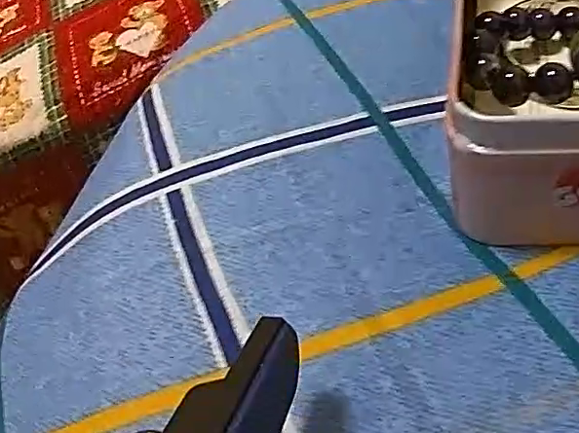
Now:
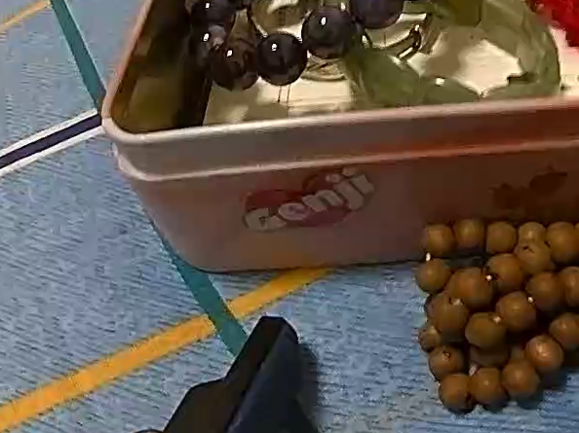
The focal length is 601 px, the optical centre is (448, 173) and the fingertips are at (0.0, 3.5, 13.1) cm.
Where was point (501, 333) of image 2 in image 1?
out of view
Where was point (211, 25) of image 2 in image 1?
[484, 53]
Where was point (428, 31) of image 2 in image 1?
out of view
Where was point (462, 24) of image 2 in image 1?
out of view
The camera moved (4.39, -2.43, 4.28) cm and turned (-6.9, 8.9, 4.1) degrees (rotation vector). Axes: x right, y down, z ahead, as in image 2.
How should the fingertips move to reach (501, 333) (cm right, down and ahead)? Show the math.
Match in image 1: out of view, so can't triangulate
Depth by eye ≈ 11.3 cm
Right of the camera = (x - centre x) * depth / focal length = (501 - 448) * 11.3 / 601 = 1.0 cm
Down from the camera = (y - centre y) * depth / focal length = (333 - 173) * 11.3 / 601 = 3.0 cm
From the fingertips = (right, down, depth) - fingertips = (1.0, 3.0, 11.3) - (0.0, 3.5, 13.1) = (1.0, -0.5, -1.8) cm
Is that point where the fingertips would close? yes
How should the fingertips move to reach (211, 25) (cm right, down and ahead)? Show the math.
Match in image 1: (484, 53)
Lens distortion: too large to triangulate
Depth by eye ≈ 15.5 cm
Right of the camera ≈ -6.6 cm
Down from the camera ≈ -4.1 cm
From the fingertips = (right, down, depth) - fingertips = (-6.6, -4.1, 15.5) - (0.0, 3.5, 13.1) = (-6.6, -7.6, 2.4) cm
Is that point where the fingertips would close? no
